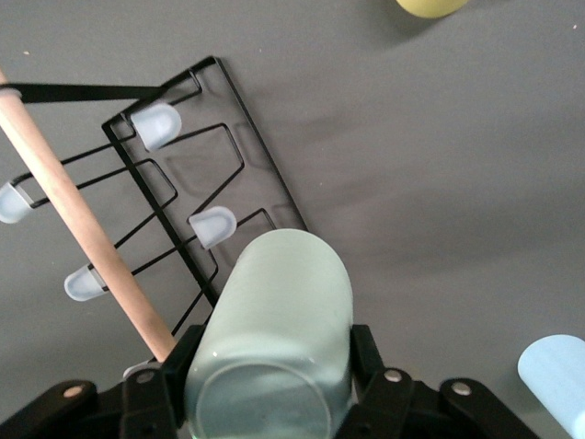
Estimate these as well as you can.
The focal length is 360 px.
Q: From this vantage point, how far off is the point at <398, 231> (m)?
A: 0.354 m
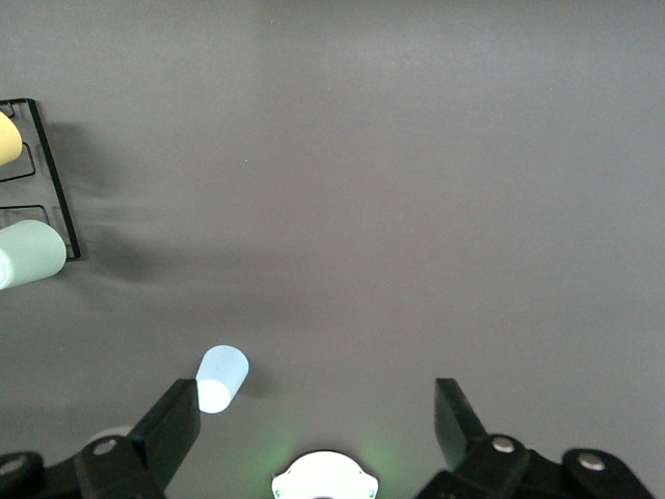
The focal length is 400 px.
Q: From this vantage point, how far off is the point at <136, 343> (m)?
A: 0.649 m
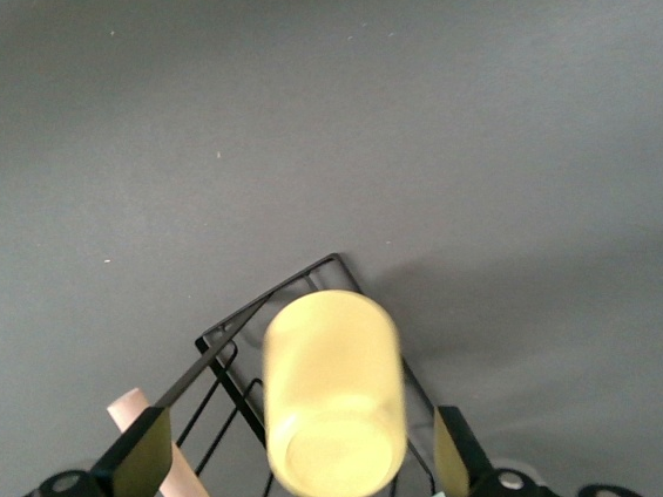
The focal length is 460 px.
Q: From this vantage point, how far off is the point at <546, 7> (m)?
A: 0.281 m
